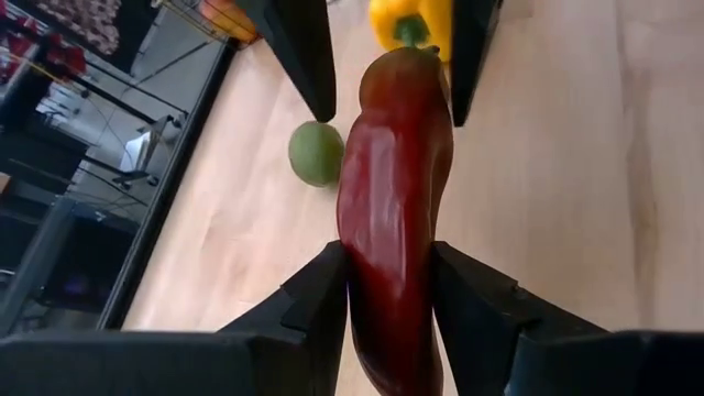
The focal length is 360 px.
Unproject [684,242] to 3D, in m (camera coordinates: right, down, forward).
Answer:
(0.145, 0.018, 0.155)

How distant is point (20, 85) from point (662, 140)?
10.536 ft

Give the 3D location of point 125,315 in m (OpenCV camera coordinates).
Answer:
(-0.276, 0.137, 0.426)

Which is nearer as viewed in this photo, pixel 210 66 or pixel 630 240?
pixel 630 240

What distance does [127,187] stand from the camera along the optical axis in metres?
2.890

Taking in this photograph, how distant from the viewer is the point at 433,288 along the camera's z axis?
9.8 cm

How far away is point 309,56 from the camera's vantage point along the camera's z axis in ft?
0.473

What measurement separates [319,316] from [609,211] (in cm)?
17.4

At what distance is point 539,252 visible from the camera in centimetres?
18.8

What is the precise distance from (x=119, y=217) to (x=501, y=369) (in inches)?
111.22

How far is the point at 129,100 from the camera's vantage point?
336.1cm

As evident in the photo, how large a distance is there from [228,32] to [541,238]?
0.516 meters

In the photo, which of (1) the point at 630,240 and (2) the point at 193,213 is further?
(2) the point at 193,213

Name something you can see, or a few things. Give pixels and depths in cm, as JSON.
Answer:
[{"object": "green round fruit", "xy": [316, 153], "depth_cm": 27.6}, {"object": "long red pepper", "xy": [393, 220], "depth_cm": 9.5}]

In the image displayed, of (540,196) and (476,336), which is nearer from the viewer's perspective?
(476,336)

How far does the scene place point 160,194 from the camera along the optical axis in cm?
47.4

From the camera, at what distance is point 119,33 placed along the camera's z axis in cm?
464.1

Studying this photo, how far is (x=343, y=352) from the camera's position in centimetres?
23.3
